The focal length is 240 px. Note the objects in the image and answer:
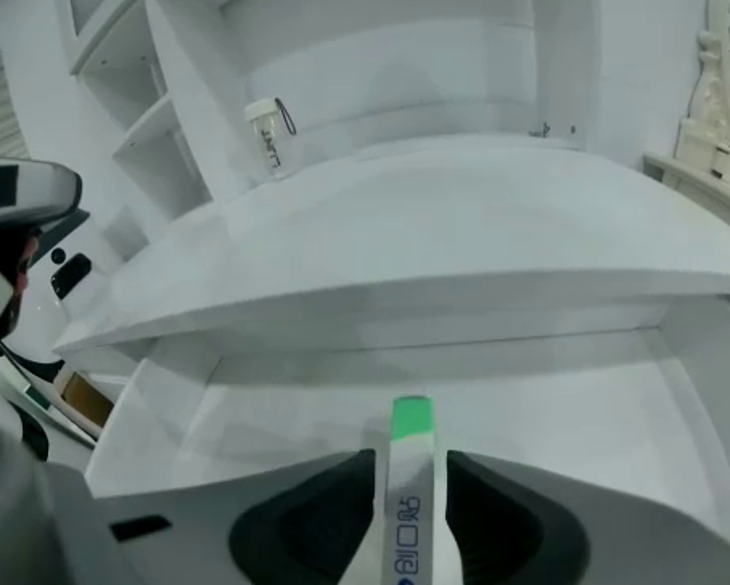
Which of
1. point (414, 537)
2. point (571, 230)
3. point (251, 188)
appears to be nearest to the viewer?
point (414, 537)

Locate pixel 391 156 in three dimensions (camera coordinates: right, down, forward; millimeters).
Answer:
(40, -243, 413)

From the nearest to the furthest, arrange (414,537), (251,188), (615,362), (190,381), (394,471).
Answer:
(414,537), (394,471), (615,362), (190,381), (251,188)

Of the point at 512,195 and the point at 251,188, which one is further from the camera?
the point at 251,188

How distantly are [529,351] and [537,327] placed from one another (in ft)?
0.078

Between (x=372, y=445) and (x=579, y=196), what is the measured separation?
248mm

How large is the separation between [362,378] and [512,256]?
6.50 inches

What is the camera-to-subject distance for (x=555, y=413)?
0.430ft

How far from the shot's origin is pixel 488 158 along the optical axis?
275mm

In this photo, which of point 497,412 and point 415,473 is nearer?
point 415,473

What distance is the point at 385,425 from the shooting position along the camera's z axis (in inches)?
6.70

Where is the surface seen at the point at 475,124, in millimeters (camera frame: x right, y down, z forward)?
(245, -417, 501)

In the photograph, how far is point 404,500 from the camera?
0.070 metres

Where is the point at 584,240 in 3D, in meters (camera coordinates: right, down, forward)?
(0.106, -0.031, 0.091)

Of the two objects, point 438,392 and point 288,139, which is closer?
point 438,392

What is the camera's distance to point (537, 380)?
15.7 centimetres

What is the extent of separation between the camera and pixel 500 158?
10.52 inches

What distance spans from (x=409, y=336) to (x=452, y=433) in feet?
0.309

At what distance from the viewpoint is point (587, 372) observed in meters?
0.144

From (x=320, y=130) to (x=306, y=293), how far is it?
64.5 centimetres

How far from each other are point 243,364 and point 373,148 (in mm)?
480

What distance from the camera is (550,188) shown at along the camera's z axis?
156 mm

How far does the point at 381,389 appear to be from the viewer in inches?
7.73
